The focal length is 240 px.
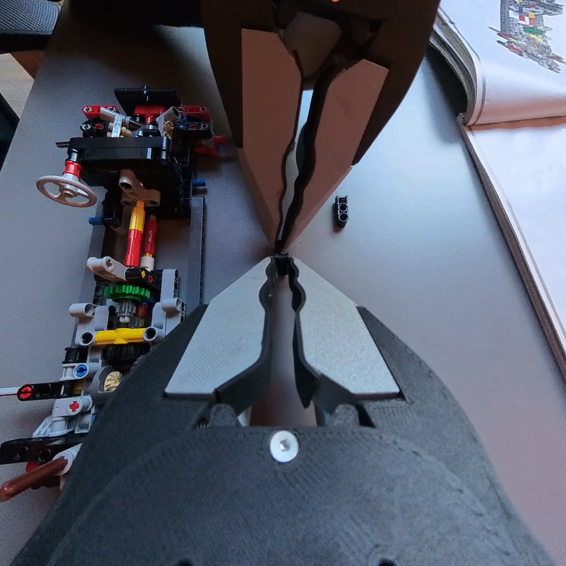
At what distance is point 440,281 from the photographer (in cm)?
15.9

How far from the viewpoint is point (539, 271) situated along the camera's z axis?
0.154m

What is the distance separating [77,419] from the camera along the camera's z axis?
0.120 metres

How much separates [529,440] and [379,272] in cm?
12.1

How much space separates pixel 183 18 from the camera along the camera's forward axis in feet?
0.716

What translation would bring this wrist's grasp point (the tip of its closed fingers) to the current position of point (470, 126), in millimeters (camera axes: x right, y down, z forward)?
(154, -114, 41)

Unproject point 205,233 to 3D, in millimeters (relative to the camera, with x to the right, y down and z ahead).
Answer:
(-56, -36, 172)

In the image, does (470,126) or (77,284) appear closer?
(77,284)

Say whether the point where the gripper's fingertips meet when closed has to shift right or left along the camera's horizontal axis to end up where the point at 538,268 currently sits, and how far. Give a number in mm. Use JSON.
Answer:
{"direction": "right", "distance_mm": 167}

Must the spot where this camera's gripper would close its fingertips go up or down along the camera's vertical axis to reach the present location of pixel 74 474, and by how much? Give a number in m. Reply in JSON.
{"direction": "down", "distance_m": 0.053}

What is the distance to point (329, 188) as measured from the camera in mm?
133

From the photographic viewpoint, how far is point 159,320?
5.37 inches

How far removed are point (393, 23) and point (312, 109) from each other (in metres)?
0.041

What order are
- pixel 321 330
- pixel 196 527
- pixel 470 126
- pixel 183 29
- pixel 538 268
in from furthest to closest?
pixel 183 29 > pixel 470 126 > pixel 538 268 > pixel 321 330 > pixel 196 527

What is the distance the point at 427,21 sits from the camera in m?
0.095

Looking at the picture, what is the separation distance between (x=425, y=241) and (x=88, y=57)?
1.152 ft

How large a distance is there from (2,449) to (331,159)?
20.6cm

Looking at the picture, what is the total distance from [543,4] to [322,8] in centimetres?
31.9

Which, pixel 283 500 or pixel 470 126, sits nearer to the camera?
pixel 283 500

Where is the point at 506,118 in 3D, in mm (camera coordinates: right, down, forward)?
(176, -130, 188)

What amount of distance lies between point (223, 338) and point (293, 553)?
0.054 meters

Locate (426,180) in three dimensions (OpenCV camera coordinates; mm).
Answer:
(110, -79, 183)

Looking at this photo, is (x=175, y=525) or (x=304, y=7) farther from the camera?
(x=304, y=7)

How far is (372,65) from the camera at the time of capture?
101mm

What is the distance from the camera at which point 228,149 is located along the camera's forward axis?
0.195m

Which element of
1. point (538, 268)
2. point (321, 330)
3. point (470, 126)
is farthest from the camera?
point (470, 126)

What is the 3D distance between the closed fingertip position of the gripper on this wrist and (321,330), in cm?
7.6
